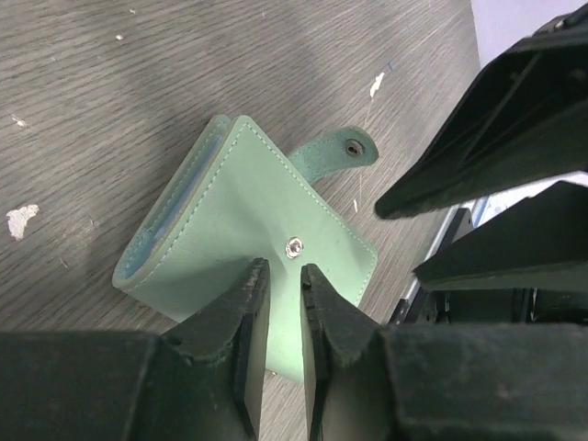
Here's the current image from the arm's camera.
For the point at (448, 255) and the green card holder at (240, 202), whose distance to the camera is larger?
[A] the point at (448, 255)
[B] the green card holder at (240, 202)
A
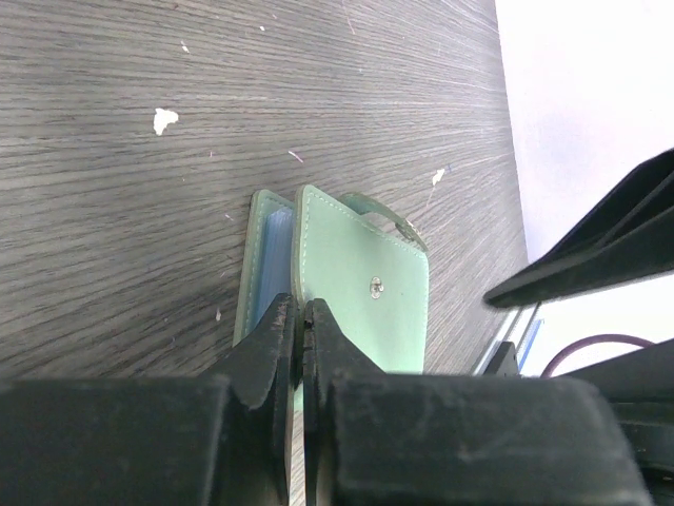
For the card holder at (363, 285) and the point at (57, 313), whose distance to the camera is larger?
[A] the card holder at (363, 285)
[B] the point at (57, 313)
A
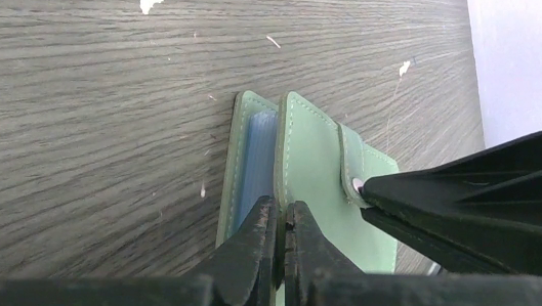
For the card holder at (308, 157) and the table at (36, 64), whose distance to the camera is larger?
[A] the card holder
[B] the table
A
